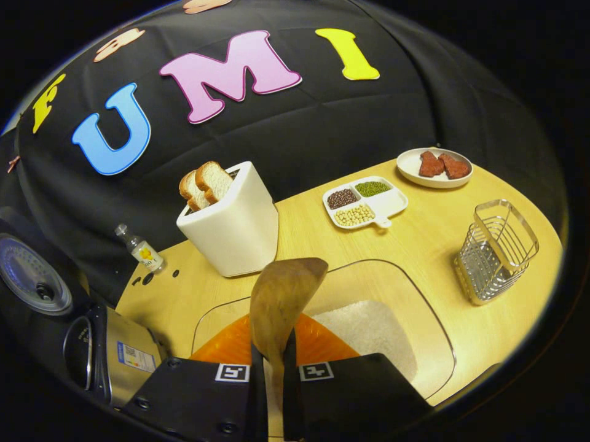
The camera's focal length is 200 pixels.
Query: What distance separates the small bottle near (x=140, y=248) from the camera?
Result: 393 millimeters.
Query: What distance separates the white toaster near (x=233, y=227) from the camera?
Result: 279 millimeters.
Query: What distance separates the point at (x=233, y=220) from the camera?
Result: 273 millimeters.
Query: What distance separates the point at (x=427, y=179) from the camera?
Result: 348 millimeters.
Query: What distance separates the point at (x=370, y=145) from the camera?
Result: 603 millimeters.
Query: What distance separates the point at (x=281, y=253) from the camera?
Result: 376 millimeters.
